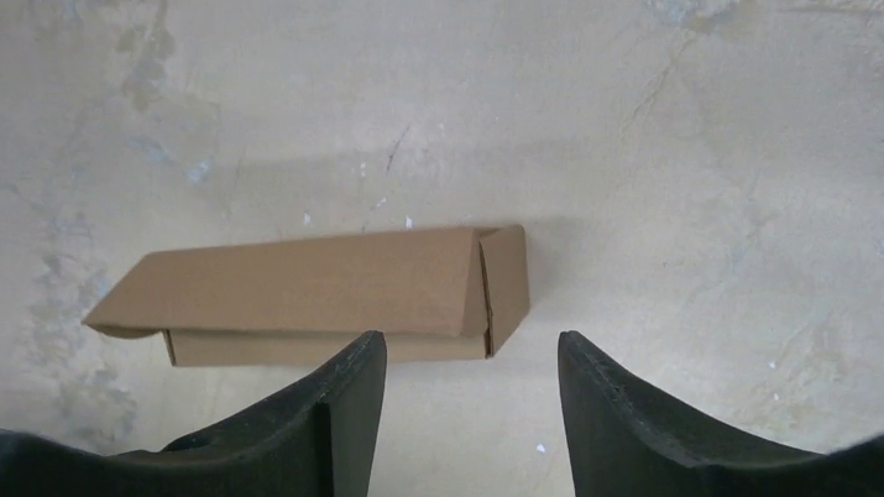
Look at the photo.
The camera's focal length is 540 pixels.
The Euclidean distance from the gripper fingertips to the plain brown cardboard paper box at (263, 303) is 4.9 in.
